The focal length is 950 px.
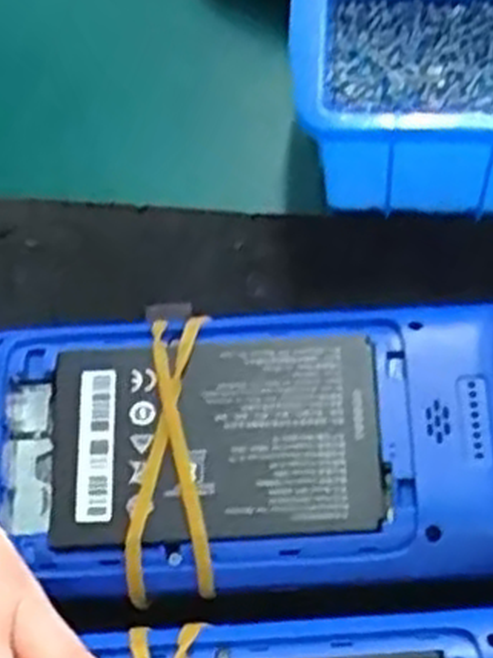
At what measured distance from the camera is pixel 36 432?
10.93 inches

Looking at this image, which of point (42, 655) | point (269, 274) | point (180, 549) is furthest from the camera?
point (269, 274)

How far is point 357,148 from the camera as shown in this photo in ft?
0.94

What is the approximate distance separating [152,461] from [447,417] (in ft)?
0.27

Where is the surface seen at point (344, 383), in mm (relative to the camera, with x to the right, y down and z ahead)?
(28, 16, 269)

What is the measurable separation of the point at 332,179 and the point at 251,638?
0.472 feet

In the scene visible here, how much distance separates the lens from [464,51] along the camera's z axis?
1.122 feet

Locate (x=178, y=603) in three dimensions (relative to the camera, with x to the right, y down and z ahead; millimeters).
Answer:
(-19, 75, 257)

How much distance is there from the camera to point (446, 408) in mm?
258

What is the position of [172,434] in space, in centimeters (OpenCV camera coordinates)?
(-2.0, 2.9, 26.4)

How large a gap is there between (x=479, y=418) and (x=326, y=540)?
54mm

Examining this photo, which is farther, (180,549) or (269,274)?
(269,274)

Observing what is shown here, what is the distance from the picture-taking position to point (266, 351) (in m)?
0.28

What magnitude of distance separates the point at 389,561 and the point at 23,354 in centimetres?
12.2

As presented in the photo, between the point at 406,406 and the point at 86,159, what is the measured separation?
0.633 ft

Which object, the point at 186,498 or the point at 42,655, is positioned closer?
the point at 42,655

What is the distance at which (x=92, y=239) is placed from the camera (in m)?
0.32

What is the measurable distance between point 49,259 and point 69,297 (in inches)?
0.57

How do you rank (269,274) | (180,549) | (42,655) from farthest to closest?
1. (269,274)
2. (180,549)
3. (42,655)

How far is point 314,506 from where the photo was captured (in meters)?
0.25

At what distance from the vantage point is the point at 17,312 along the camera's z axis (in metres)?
0.31

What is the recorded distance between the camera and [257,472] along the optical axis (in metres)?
0.26
